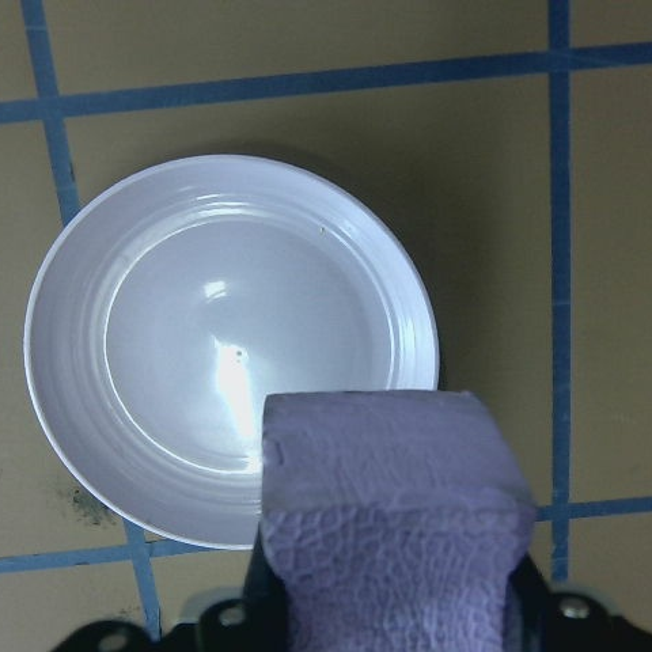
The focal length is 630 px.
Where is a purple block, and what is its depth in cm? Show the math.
Location: (397, 526)
Endpoints: (261, 521), (533, 521)
Size in the image = 533 - 261 = 272 px
Actual size ~ 5.4 cm
Depth = focal length * actual size / size in the image = 630 * 5.4 / 272 = 12.5 cm
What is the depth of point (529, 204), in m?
0.309
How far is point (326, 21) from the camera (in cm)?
28.6
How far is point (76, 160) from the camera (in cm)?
30.0
